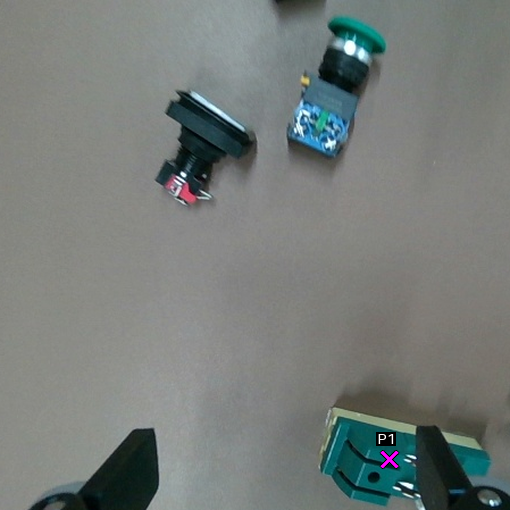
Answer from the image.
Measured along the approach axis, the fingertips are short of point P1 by 121 millimeters.
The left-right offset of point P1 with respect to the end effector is 61 millimeters right.
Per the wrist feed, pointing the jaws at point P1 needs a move down.
